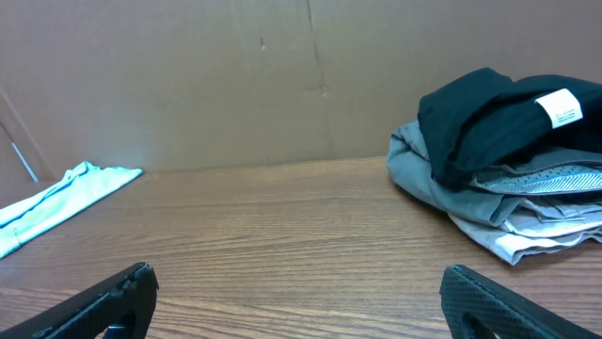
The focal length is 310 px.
How far forward is the white tag at (559, 103), measured from the fingertips along where the gripper points, in cm? A rough figure will do. Say it as you would aloud.
twenty-one centimetres

Up or down from the gripper's aim in the wrist cam: how far to the white tag at (559, 103), in cm? A rough figure will do. Say it as you would aloud.
one centimetre up

Which way is the white tag at (559, 103), left or right of the gripper jaws?
right

